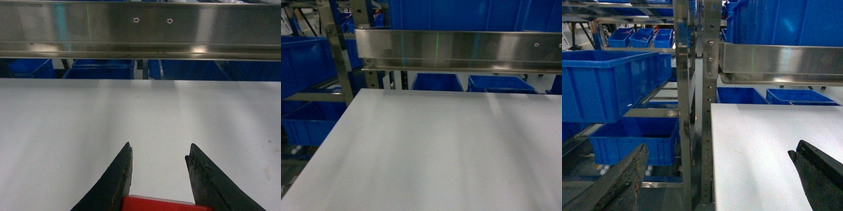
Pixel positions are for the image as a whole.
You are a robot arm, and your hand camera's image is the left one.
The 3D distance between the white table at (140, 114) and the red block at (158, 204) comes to 30.0 cm.
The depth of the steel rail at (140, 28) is 31.0 cm.
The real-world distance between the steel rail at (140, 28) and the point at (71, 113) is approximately 21.9 cm.
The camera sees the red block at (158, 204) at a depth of 6.9 cm.
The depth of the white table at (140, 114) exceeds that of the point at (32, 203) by 11.5 cm.
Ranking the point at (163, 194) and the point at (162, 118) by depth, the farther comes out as the point at (162, 118).
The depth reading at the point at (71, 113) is 36.9 cm.
